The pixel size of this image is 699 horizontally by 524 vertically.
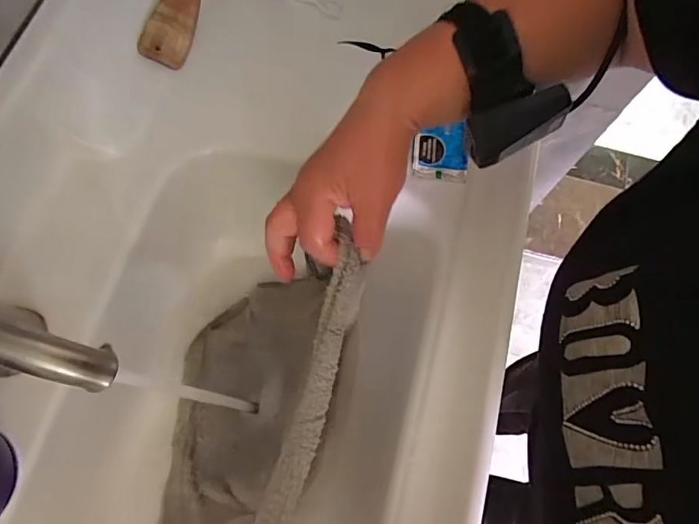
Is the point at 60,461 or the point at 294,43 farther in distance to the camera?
the point at 294,43

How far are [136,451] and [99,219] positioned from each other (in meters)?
0.243

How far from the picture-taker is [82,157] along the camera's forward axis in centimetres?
44.1

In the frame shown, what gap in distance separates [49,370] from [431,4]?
512 mm

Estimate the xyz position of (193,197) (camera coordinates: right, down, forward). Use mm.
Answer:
(-160, -65, 482)

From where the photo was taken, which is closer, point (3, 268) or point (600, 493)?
point (600, 493)

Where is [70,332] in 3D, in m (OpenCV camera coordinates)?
(-0.247, 0.063, 0.413)

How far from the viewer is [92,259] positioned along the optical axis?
0.440 meters

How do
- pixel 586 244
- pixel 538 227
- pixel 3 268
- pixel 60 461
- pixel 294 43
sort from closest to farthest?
pixel 586 244, pixel 3 268, pixel 60 461, pixel 294 43, pixel 538 227

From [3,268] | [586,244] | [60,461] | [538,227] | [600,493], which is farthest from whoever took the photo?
[538,227]

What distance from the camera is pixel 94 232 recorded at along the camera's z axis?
0.443m

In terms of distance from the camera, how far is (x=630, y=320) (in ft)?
0.746

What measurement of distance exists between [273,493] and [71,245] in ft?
0.962

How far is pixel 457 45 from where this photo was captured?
30.6 centimetres

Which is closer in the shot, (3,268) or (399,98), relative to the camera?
(399,98)

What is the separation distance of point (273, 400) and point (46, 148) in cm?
32.5

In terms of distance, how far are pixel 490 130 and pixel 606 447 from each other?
0.676 feet

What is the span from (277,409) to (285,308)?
0.361ft

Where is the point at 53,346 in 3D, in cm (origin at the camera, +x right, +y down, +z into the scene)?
(-19.2, 5.6, 30.3)

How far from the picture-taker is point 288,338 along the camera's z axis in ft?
1.711

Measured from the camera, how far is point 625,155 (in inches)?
49.29

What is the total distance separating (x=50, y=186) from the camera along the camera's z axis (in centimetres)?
42.9

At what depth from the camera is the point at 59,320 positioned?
1.353 feet
